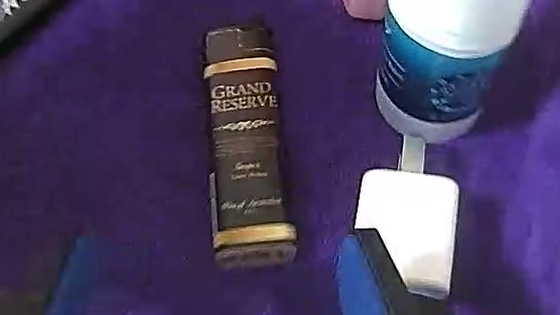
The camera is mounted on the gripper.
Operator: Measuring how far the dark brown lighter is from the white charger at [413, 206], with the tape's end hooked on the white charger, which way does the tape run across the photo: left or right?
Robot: left
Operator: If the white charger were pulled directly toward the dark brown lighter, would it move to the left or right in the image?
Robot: left
